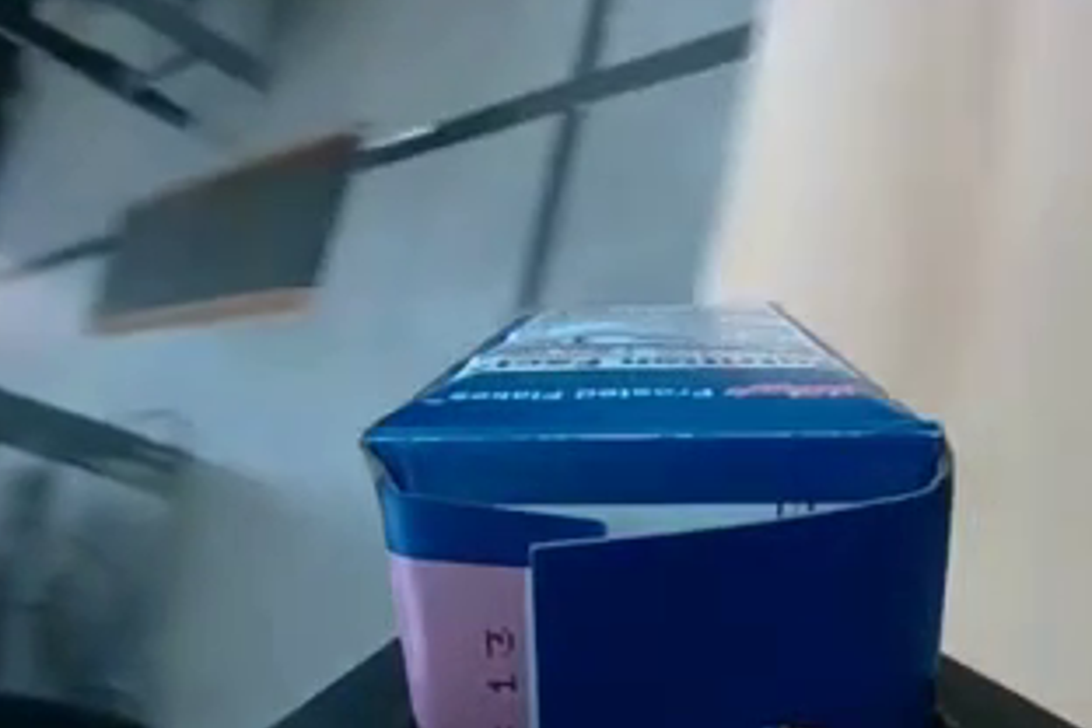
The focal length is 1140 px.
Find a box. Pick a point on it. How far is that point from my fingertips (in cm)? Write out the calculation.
Where the fingertips would meet: at (666, 677), depth ≈ 11.0 cm
Box: at (666, 491), depth ≈ 7.1 cm
Forward = object depth − fingertip depth = 7.1 − 11.0 = -3.9 cm
Right of the fingertips ≈ -0.3 cm
Down from the fingertips ≈ -1.8 cm
Distance = √(forward² + right² + down²) = √((-3.9)² + (-0.3)² + (-1.8)²) = 4.3 cm
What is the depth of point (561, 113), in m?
2.276
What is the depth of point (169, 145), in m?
3.787
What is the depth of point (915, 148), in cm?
36.7
